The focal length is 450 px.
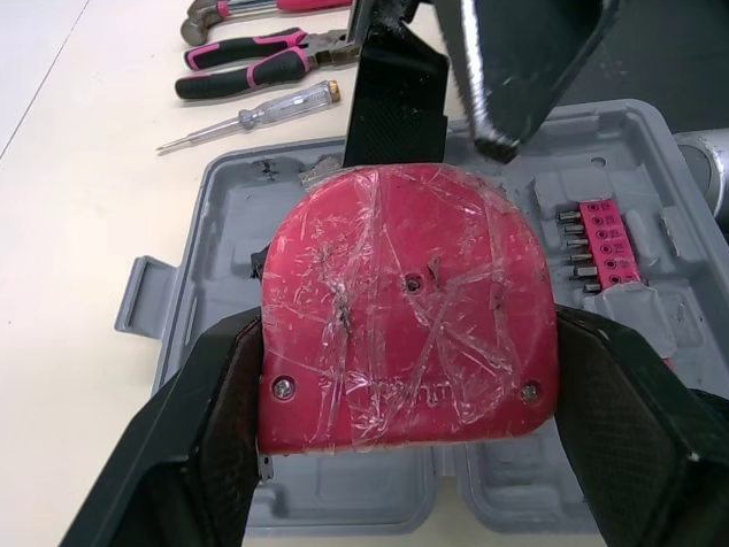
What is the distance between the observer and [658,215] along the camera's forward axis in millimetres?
207

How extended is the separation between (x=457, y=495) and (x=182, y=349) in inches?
5.31

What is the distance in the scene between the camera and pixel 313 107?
1.006 feet

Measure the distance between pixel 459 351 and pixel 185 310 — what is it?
0.17 m

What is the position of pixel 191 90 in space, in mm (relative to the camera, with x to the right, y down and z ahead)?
(-126, -133, 327)

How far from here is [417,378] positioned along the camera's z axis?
81 millimetres

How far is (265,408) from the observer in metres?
0.08

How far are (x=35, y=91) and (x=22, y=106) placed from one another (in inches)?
0.74

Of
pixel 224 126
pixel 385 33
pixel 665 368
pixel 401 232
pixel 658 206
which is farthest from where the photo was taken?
pixel 224 126

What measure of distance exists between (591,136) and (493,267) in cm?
19.2

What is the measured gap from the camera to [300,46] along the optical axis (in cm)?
33.0

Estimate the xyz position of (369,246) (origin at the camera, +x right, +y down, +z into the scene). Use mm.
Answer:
(1, -5, 89)

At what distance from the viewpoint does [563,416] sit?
87mm

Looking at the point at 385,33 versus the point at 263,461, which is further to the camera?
the point at 385,33

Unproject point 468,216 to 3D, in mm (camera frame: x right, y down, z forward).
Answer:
(21, -11, 90)

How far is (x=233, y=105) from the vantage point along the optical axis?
326mm

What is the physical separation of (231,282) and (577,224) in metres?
0.17

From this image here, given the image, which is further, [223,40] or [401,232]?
[223,40]

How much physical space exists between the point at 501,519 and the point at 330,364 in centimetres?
10.6

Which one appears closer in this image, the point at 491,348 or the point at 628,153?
the point at 491,348

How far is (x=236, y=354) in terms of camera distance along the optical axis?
0.247 feet

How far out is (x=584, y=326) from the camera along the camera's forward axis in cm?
8.1

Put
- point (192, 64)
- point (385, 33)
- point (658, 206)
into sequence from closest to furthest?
point (385, 33)
point (658, 206)
point (192, 64)
